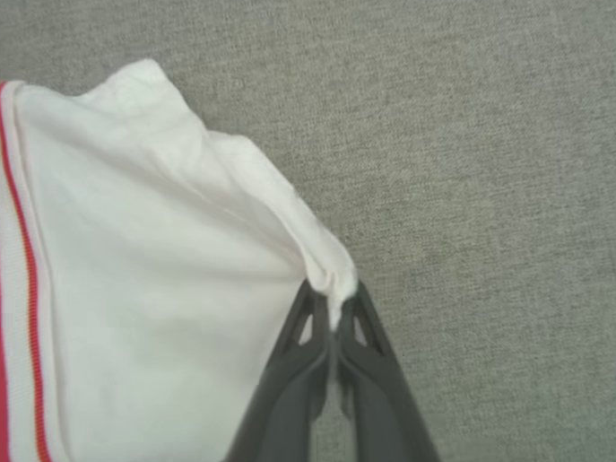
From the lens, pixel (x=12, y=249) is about 137 millimeters away.
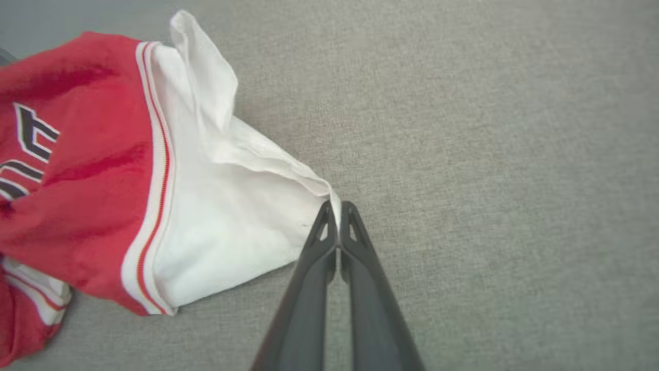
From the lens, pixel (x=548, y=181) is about 129 millimeters away.
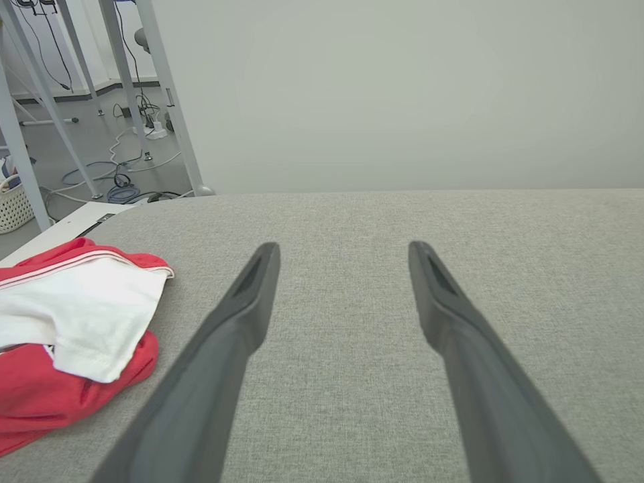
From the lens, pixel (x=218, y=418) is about 65 millimeters away.
